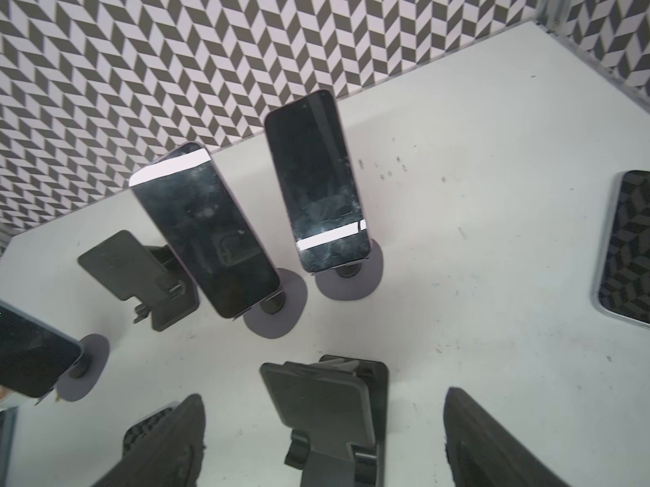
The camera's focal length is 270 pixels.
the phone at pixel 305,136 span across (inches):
3
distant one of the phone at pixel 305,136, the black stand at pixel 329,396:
phone
